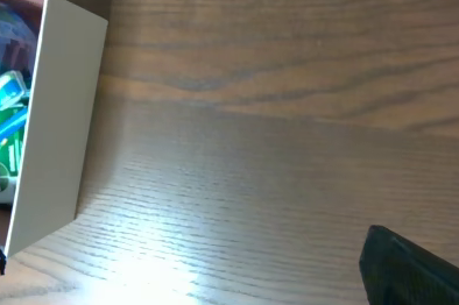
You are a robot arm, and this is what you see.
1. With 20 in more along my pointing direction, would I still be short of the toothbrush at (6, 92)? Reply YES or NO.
NO
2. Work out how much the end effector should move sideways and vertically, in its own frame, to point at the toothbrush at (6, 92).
You'd move 0.140 m left and 0.040 m down.
